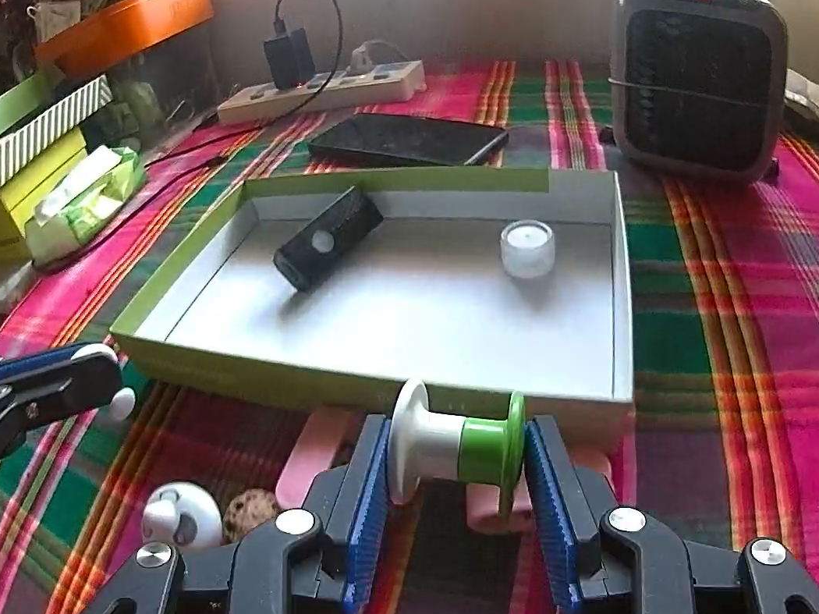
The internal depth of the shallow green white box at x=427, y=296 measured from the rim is 35 millimeters.
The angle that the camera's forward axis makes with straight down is 48 degrees.
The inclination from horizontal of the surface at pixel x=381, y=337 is 1 degree.
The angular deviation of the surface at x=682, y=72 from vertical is 7 degrees.
